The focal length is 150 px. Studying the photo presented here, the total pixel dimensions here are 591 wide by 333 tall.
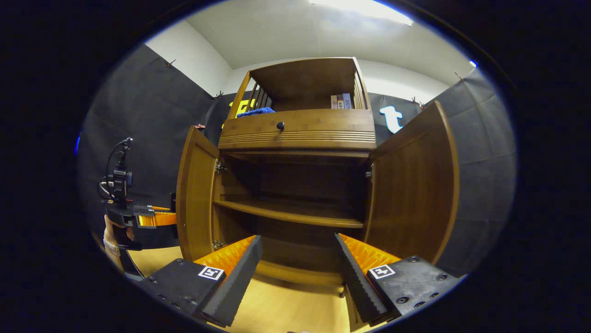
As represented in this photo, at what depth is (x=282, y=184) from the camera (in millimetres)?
750

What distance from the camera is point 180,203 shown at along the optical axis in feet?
1.009

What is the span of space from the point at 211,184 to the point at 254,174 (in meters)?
0.297

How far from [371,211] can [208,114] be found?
55.02 inches

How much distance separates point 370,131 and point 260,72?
0.715m

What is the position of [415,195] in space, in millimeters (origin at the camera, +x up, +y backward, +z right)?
(-48, -163, 177)

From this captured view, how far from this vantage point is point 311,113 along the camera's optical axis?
454 millimetres

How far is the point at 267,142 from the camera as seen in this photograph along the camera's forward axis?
1.538 feet

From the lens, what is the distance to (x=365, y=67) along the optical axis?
1310 mm

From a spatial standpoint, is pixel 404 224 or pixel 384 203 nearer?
pixel 404 224

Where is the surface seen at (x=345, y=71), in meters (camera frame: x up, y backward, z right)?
(0.568, -0.600, 0.262)

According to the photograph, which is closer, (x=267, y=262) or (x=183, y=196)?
(x=183, y=196)

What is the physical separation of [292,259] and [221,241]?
33.2cm

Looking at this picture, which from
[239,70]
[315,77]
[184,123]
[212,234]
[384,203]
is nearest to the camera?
[384,203]

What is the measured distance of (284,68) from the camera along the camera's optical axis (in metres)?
0.642

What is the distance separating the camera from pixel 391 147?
0.252m

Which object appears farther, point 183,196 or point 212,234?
point 212,234

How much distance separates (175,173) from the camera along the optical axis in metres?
0.815

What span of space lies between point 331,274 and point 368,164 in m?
0.483

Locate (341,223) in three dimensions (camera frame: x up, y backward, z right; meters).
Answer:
(-0.178, -0.372, 0.127)

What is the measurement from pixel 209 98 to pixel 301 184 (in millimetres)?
1240

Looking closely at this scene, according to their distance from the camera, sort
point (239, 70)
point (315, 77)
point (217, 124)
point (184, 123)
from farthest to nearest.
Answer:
point (239, 70)
point (217, 124)
point (184, 123)
point (315, 77)

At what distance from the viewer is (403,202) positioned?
0.194 m
